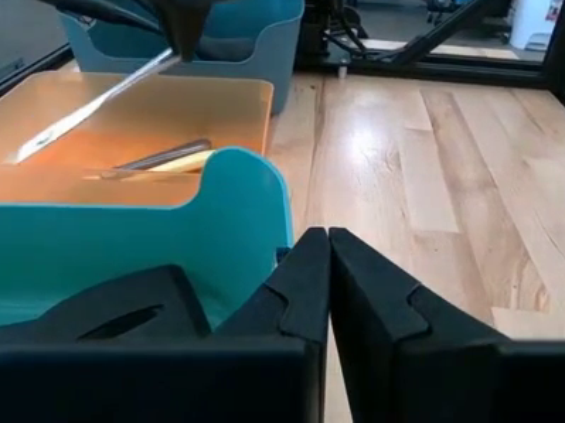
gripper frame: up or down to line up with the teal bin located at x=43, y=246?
Go down.
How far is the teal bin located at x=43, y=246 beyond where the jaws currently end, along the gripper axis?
Roughly 16 centimetres ahead of the tips.
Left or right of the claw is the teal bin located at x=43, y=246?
Left!
